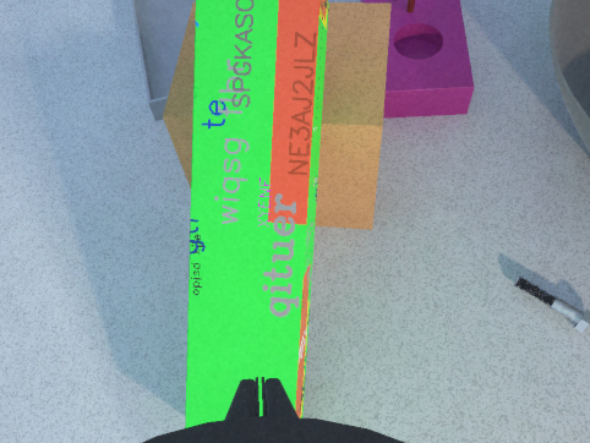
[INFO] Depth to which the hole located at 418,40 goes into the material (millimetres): 15 mm
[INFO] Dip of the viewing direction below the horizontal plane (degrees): 60 degrees
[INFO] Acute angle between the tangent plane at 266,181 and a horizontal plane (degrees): 38 degrees
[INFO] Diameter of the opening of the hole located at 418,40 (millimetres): 34 mm
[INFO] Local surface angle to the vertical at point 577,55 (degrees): 31 degrees
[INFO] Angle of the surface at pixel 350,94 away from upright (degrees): 90 degrees
